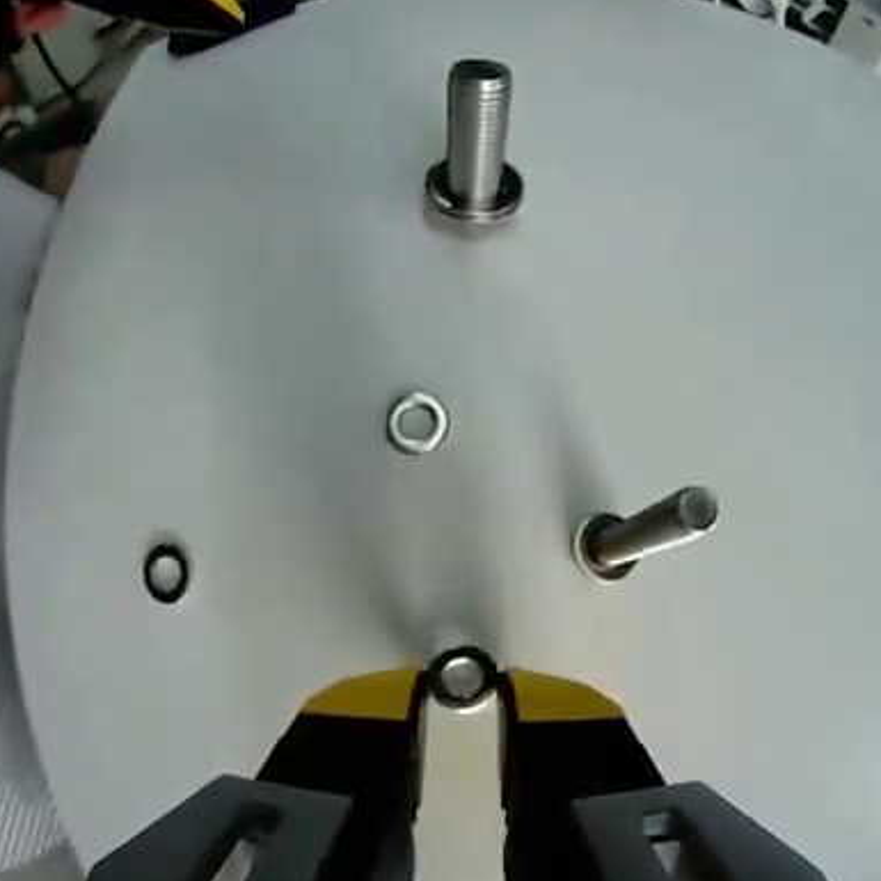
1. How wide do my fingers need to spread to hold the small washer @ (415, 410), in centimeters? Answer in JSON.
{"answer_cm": 1.8}
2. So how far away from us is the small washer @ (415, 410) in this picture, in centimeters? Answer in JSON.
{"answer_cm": 14.6}
